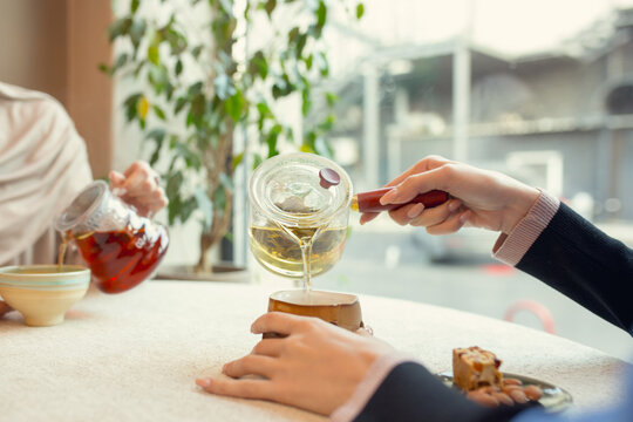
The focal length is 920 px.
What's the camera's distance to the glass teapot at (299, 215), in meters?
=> It's roughly 0.875 metres from the lens.
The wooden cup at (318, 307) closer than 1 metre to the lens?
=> Yes
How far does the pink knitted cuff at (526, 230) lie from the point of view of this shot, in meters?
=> 0.968 metres.
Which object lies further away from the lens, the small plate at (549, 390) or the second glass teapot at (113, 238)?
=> The second glass teapot is the more distant one.
